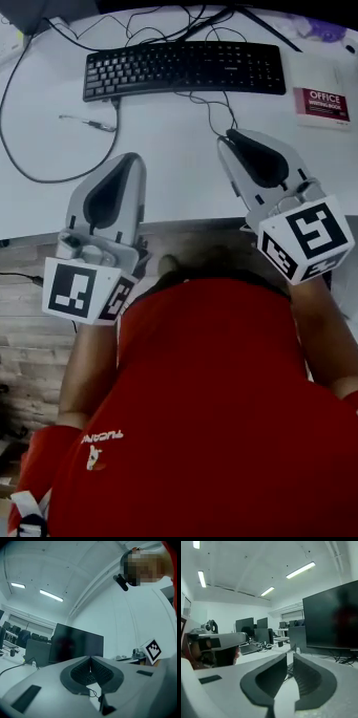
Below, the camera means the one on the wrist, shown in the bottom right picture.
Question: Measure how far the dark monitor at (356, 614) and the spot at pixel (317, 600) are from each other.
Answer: approx. 24.3 centimeters

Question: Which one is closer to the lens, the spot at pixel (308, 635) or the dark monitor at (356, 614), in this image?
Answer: the dark monitor at (356, 614)

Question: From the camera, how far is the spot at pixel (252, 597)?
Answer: approx. 505.8 centimeters

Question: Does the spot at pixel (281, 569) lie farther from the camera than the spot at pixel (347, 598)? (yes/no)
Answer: yes

